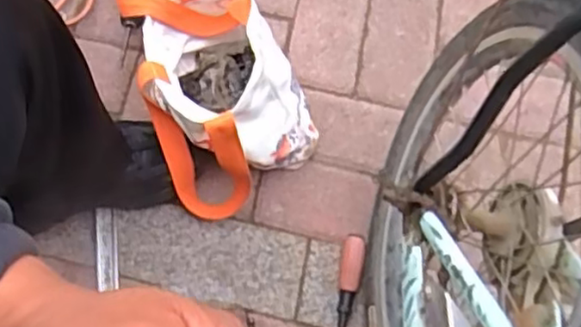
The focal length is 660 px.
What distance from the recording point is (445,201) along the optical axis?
2.030ft

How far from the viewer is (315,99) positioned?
34.93 inches

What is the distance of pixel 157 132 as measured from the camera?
75.5 cm

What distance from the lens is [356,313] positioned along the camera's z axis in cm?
83.1

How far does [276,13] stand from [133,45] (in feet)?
0.68

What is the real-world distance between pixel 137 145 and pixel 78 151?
0.12 metres

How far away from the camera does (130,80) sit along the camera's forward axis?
86.1 centimetres

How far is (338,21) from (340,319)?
393 mm

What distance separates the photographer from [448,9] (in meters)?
0.95

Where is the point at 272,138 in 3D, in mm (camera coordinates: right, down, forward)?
(-23, -31, 772)

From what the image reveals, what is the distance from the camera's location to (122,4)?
2.505ft

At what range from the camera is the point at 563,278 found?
63.0 cm

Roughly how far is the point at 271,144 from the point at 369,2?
296 millimetres

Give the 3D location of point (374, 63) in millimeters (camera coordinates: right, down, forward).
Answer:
(110, -139, 916)

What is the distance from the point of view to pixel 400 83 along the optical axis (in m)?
0.91

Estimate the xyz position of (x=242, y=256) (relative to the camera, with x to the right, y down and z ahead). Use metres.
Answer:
(-0.063, 0.112, 0.832)

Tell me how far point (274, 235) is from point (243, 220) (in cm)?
4.2
